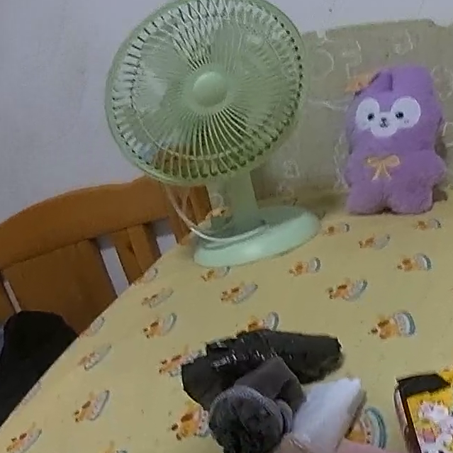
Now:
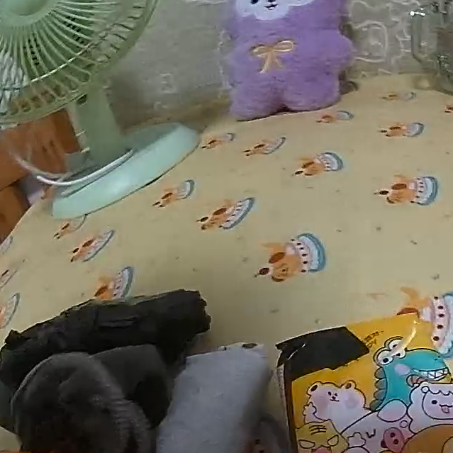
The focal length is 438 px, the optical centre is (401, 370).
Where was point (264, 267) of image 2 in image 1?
[374, 329]
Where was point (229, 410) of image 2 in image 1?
[354, 397]
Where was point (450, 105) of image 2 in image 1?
out of view
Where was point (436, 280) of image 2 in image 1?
out of view
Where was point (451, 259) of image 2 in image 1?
out of view
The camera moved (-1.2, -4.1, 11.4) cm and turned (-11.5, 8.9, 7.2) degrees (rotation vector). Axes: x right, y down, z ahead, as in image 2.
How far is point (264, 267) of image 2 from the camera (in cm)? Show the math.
Match in image 1: (374, 329)
Lens distortion: too large to triangulate
Depth ≈ 20.7 cm
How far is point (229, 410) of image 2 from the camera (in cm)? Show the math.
Match in image 1: (354, 397)
Lens distortion: too large to triangulate
Depth ≈ 13.3 cm
